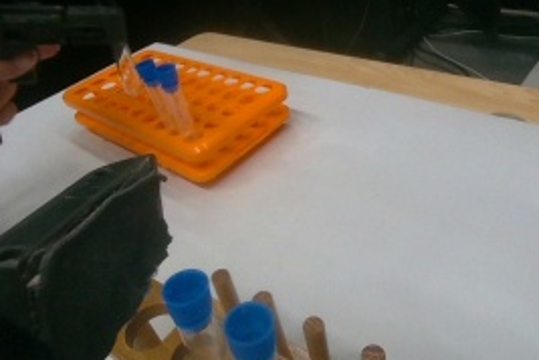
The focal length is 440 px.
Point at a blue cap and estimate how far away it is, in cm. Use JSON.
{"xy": [249, 324], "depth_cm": 14.2}
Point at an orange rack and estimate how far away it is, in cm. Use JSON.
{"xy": [235, 100], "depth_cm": 42.2}
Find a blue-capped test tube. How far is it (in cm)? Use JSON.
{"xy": [174, 102], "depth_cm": 35.5}
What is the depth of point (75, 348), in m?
0.06
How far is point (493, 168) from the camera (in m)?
0.36
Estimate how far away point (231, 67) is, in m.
0.59
